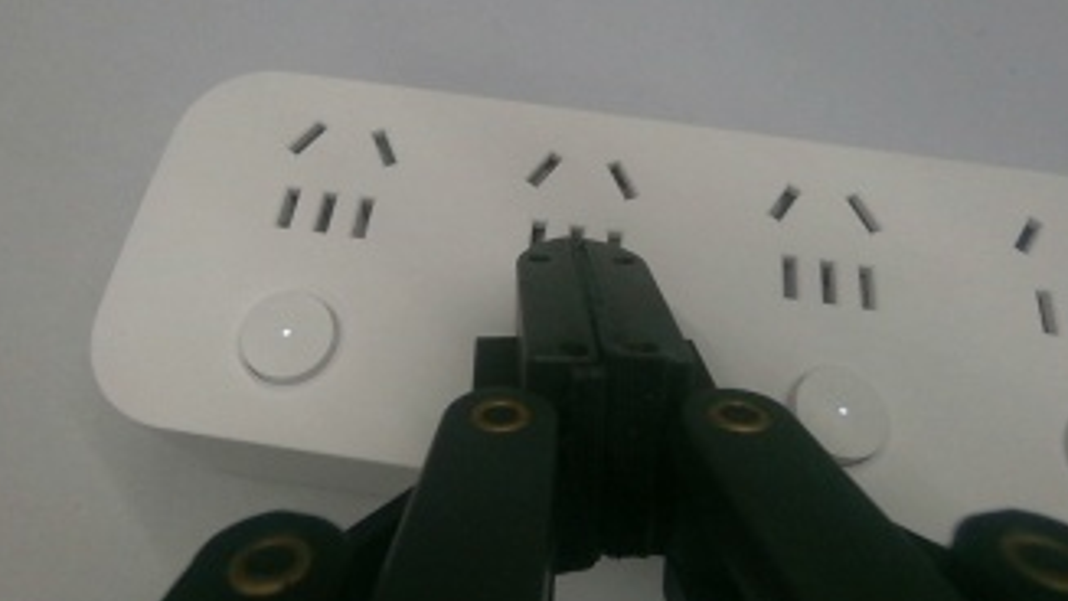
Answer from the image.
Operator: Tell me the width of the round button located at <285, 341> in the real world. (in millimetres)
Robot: 14 millimetres
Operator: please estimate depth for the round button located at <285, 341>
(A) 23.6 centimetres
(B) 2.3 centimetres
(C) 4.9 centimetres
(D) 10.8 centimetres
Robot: D
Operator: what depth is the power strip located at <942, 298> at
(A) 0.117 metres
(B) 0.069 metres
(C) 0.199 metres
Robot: A
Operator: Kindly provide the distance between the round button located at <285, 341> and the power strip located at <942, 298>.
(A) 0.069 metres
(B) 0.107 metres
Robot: B
